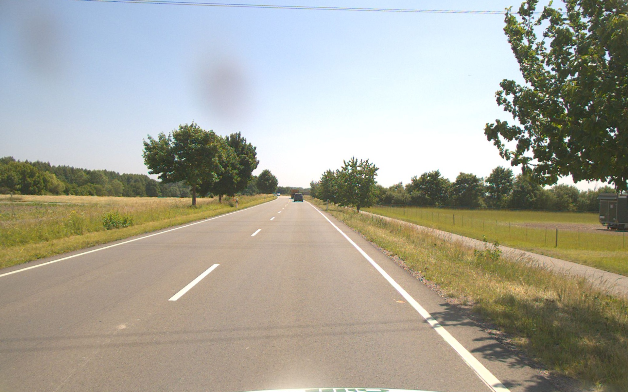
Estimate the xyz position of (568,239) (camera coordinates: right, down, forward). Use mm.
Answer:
(16084, 2857, 34057)

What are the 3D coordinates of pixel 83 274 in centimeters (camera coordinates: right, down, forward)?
(-438, 145, 982)

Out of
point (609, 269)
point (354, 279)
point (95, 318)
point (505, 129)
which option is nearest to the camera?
point (95, 318)

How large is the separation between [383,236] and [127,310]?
14.0m

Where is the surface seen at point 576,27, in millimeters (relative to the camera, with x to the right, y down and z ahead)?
(3627, -2222, 7443)

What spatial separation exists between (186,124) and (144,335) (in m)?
39.3

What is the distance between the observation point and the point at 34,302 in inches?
289

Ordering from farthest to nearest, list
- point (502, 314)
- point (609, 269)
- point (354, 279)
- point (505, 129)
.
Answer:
point (609, 269) → point (354, 279) → point (505, 129) → point (502, 314)

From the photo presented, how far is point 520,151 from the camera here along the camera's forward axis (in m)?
8.68

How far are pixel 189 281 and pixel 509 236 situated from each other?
30286mm

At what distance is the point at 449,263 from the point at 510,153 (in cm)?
438

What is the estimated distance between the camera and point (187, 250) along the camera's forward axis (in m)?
14.2

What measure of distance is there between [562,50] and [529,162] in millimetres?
2027

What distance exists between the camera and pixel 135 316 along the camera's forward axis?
6695mm

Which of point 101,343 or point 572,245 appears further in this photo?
point 572,245

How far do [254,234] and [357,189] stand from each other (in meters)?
32.5

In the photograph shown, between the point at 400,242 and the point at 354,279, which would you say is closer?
the point at 354,279

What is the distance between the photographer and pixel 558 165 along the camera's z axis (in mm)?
7848

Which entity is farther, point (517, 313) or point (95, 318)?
point (517, 313)

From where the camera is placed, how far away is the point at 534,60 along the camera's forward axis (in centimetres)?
805

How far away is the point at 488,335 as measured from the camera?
19.3 feet

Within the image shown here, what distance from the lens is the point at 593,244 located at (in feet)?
96.0

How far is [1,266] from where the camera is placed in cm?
1071
